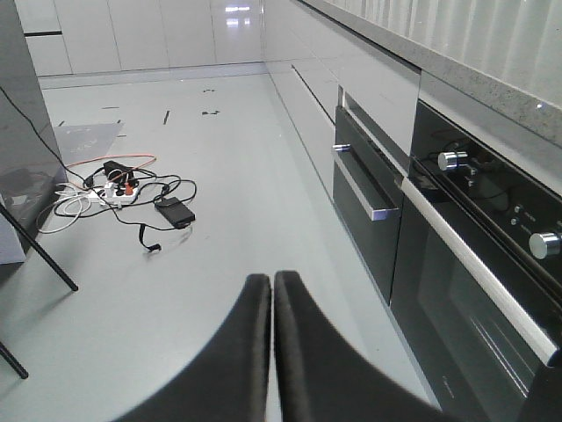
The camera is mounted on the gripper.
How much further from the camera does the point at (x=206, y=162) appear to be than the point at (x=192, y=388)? 7.4ft.
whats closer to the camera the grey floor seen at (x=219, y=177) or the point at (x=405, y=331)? The point at (x=405, y=331).
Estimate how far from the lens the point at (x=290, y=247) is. 5.4ft.
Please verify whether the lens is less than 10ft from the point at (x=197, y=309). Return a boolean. True
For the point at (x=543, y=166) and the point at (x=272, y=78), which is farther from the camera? The point at (x=272, y=78).
